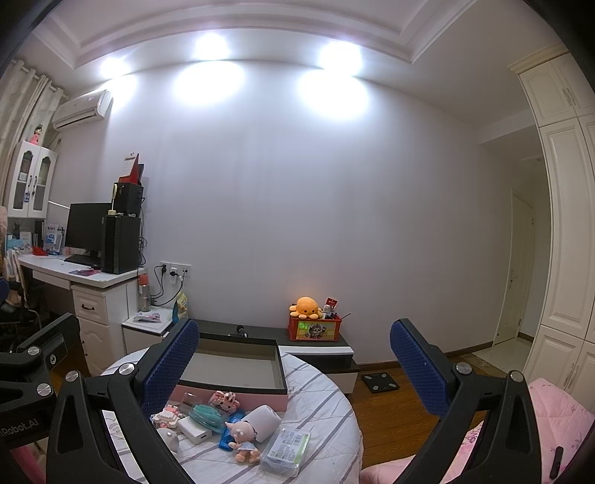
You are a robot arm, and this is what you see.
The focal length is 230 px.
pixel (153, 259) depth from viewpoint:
1.44 meters
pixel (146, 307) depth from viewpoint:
1.34 meters
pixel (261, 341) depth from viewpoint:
0.60 meters
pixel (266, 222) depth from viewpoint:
1.53 meters
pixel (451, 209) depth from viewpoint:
1.72 meters
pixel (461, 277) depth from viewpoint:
1.79 meters
